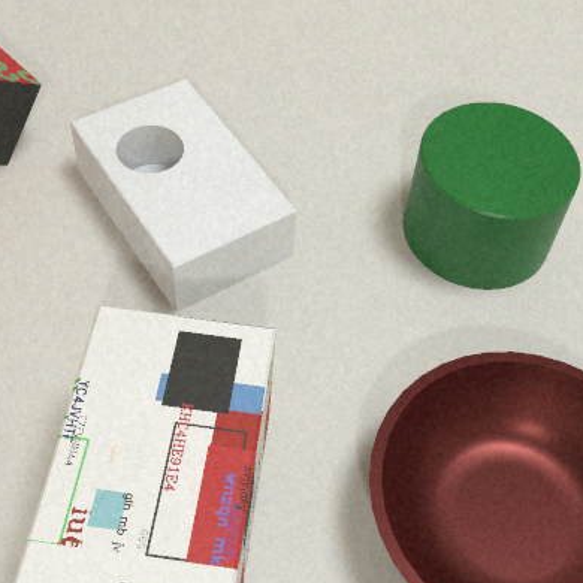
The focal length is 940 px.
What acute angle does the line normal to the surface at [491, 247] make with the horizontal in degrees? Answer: about 0 degrees
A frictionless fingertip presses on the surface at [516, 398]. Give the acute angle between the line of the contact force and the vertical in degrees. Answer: about 53 degrees
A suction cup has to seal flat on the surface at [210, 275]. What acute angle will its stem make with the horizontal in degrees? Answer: about 0 degrees
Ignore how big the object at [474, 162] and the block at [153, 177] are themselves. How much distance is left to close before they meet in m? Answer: about 0.04 m
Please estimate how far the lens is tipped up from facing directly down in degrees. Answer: about 36 degrees
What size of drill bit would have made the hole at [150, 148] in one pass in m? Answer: about 0.02 m
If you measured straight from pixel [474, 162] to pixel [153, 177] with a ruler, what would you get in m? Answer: about 0.09 m
